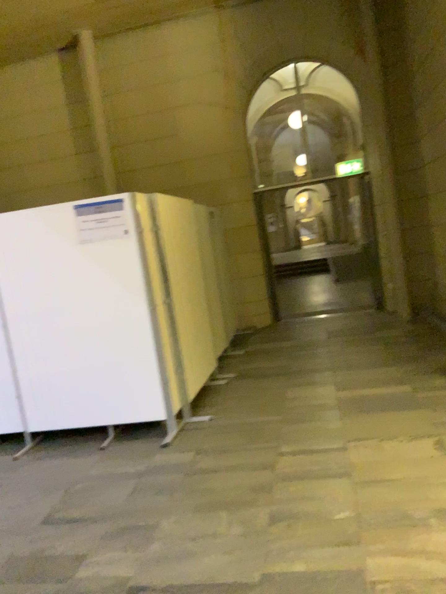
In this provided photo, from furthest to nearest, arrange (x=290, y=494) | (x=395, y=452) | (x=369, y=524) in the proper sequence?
1. (x=395, y=452)
2. (x=290, y=494)
3. (x=369, y=524)

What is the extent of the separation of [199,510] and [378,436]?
1318 millimetres

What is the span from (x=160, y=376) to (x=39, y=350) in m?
1.02

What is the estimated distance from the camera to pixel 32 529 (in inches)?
111

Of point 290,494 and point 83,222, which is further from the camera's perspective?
point 83,222

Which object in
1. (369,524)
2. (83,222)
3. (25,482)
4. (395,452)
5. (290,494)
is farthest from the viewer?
(83,222)

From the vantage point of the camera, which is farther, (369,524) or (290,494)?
(290,494)

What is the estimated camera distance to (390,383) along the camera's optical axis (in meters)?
4.31

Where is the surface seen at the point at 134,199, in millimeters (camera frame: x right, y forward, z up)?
(-681, 3877, 711)

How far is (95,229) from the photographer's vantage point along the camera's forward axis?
3816 millimetres

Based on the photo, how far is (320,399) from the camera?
418cm

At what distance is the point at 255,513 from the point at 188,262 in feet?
8.49

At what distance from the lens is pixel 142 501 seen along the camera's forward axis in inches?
116

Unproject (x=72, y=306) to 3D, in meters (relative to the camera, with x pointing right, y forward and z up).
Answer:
(-1.19, 3.94, -0.13)

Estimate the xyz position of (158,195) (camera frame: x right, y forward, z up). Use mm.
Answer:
(-563, 4363, 841)

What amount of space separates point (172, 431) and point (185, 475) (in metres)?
0.70

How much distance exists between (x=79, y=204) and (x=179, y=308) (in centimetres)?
123

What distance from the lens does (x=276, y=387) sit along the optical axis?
184 inches

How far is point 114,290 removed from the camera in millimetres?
3865

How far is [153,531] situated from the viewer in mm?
2631

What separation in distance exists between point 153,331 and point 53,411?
1.10 metres

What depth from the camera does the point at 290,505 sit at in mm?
2652
